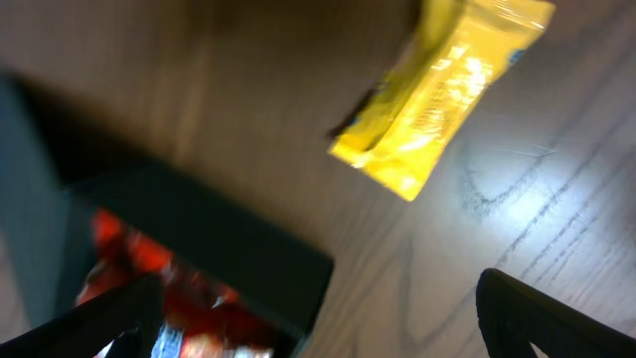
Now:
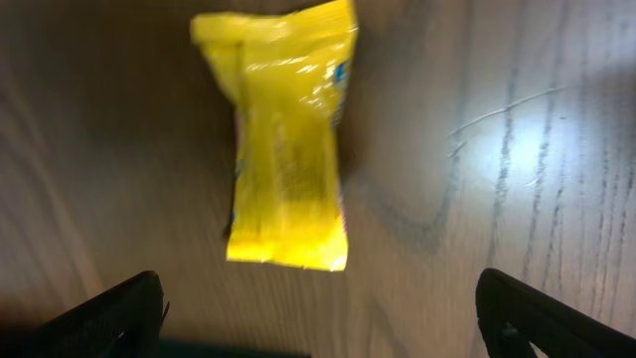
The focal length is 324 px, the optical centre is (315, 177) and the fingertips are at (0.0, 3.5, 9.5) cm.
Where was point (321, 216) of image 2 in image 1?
[426, 152]
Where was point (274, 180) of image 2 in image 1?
[413, 108]
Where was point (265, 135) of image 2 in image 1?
[437, 72]
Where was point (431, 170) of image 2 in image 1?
[517, 160]
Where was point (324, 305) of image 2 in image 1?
[372, 223]
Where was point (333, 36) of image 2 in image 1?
[525, 26]
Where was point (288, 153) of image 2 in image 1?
[441, 93]
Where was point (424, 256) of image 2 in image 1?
[471, 220]
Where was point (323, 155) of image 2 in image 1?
[463, 108]
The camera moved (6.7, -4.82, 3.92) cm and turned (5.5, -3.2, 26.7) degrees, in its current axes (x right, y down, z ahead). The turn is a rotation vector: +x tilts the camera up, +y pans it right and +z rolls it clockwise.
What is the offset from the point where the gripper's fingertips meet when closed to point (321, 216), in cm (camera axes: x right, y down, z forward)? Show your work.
In image 1: (426, 152)
Lens distortion: small
With the camera's turn undone = (426, 152) rotated by (-5.5, 3.2, -26.7) degrees = (428, 130)
Shift in x = 428 - 321 = 107 px
Pixels from centre = 428 - 315 = 113 px
Depth = (focal length · move right - pixels from centre · move ahead) / shift = (324 · 6.7 - 113 · 3.92) / 107 = (2170.8 - 442.96) / 107 = 1727.84 / 107 = 16.1 cm
Right of the camera = (x - centre x) · depth / focal length = (321 - 315) · 16.1 / 324 = 0.3 cm
Down from the camera = (y - centre y) · depth / focal length = (216 - 177) · 16.1 / 324 = 1.9 cm
Offset = (right, down, depth) - fingertips = (0.3, 1.9, 16.1) - (0.0, 3.5, 9.5) = (0.3, -1.6, 6.6) cm
Would the fingertips close on that exact spot? no
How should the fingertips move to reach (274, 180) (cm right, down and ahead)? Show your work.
In image 1: (413, 108)
Lens distortion: small
With the camera's turn undone = (413, 108) rotated by (-5.5, 3.2, -26.7) degrees = (396, 98)
Shift in x = 396 - 274 = 122 px
Pixels from centre = 396 - 315 = 81 px
Depth = (focal length · move right - pixels from centre · move ahead) / shift = (324 · 6.7 - 81 · 3.92) / 122 = (2170.8 - 317.52) / 122 = 1853.28 / 122 = 15.2 cm
Right of the camera = (x - centre x) · depth / focal length = (274 - 315) · 15.2 / 324 = -1.9 cm
Down from the camera = (y - centre y) · depth / focal length = (180 - 177) · 15.2 / 324 = 0.1 cm
Offset = (right, down, depth) - fingertips = (-1.9, 0.1, 15.2) - (0.0, 3.5, 9.5) = (-1.9, -3.4, 5.7) cm
Would the fingertips close on that exact spot? no
